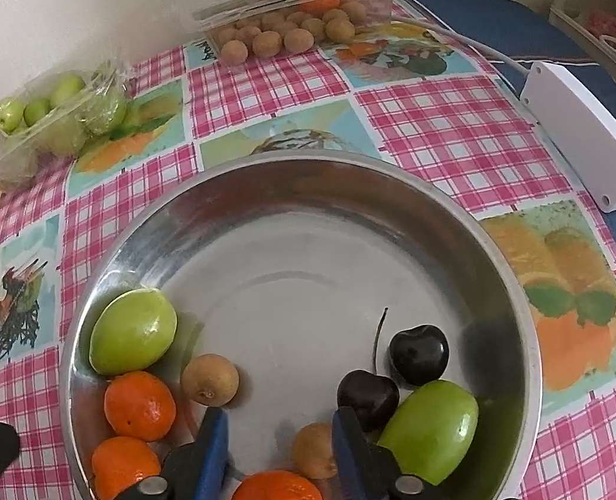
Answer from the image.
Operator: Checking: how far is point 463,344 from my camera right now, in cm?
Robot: 16.6 cm
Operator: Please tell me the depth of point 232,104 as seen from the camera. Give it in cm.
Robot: 27.8 cm
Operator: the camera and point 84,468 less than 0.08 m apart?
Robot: no
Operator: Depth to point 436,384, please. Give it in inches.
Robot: 5.5 in
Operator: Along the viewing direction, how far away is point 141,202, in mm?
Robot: 246 mm
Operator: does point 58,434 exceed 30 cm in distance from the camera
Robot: no
